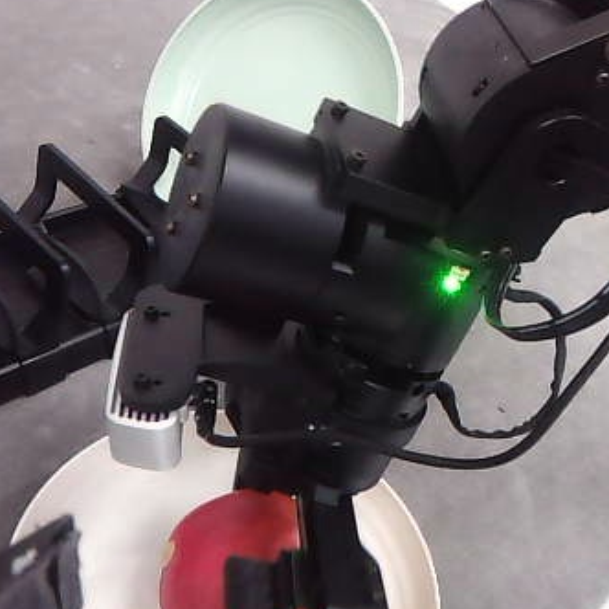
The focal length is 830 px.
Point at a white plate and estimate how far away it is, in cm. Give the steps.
Position in the image: (281, 41)
Edge pixels: (154, 68), (391, 39)
Apparent span = sqrt((391 - 154)**2 + (68 - 39)**2) = 239 px
Actual span ~ 16.9 cm
Depth = focal length * actual span / apparent span = 830 * 16.9 / 239 = 58.7 cm
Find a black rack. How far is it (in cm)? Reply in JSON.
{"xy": [50, 279], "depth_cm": 45.2}
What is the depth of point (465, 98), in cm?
23.9
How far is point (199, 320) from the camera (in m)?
0.28
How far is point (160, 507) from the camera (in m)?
0.43
